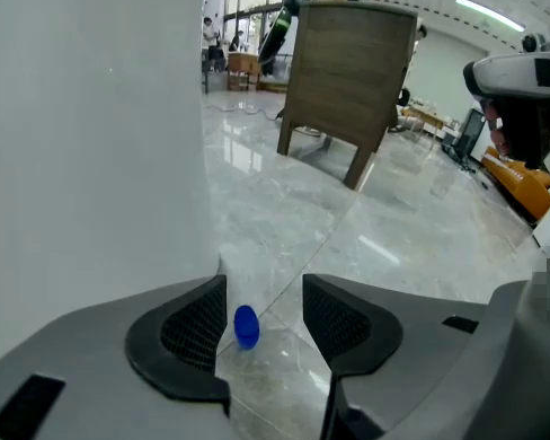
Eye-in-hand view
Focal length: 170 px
**Question:** Depth reading at pixel <413, 163>? Roughly is fine.
**Answer:** around 125 cm

**Question:** Is pixel <324, 142> more in the foreground than pixel <224, 167>? (yes/no)
**Answer:** no

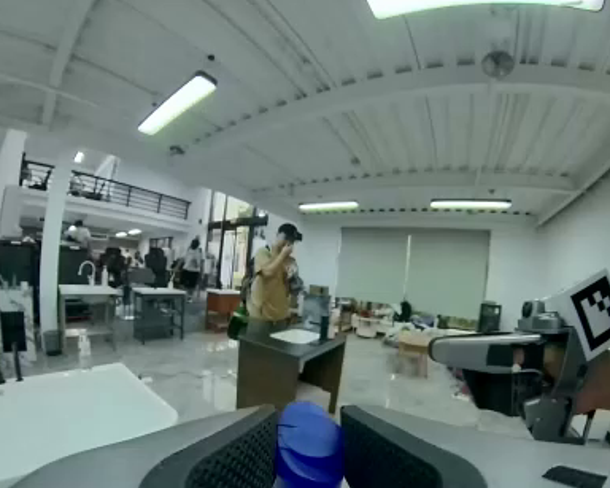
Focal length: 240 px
**Question:** Depth reading at pixel <226, 154>? Roughly is fine.
**Answer:** around 344 cm

**Question:** Is pixel <491, 186> more in the foreground than pixel <234, 372>? (yes/no)
**Answer:** no

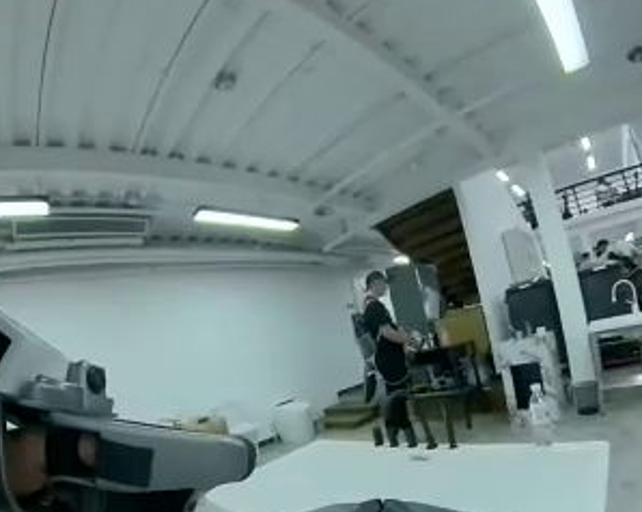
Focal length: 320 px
**Question:** Depth reading at pixel <154, 297>? Roughly is fine.
**Answer:** around 384 cm

**Question:** Is pixel <546, 297> more in the foreground than pixel <164, 319>? (yes/no)
**Answer:** yes

